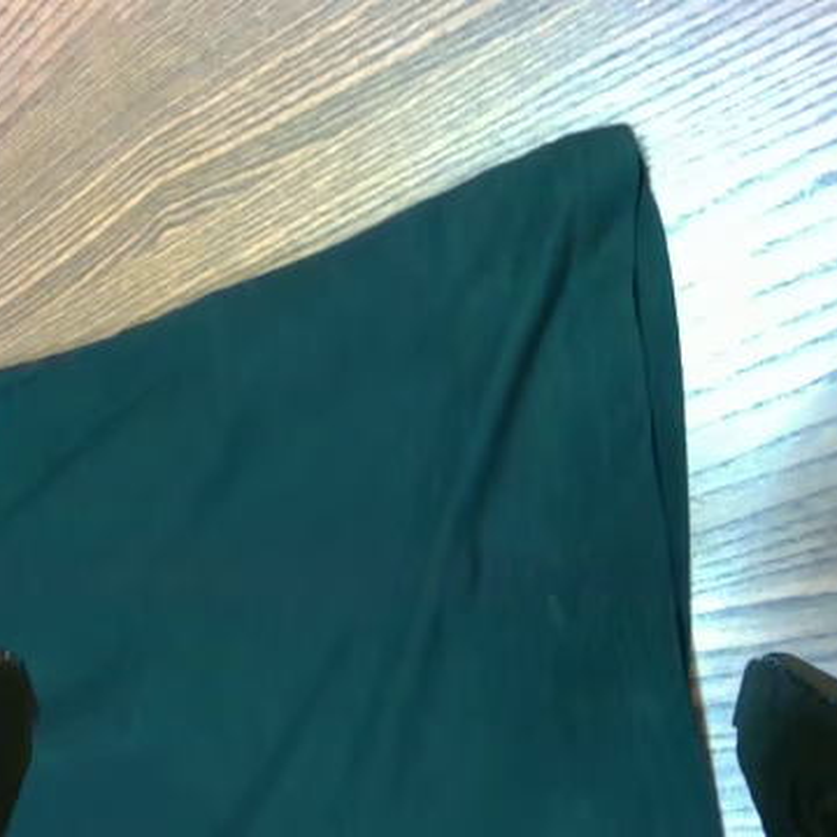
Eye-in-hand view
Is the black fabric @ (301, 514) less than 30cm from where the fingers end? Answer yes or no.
yes
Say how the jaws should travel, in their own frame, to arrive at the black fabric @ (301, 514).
left 3.4cm; down 9.0cm; forward 18.5cm
